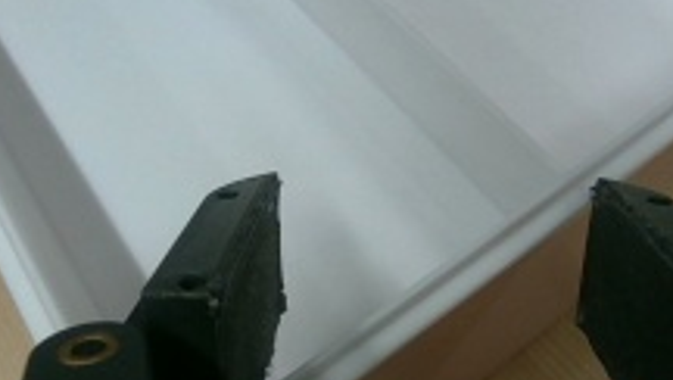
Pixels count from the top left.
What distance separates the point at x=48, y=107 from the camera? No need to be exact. 194 mm
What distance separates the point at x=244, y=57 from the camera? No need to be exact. 200 mm
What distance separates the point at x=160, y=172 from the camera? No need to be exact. 186 mm
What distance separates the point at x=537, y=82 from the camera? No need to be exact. 217 mm
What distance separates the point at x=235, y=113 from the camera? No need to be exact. 193 mm
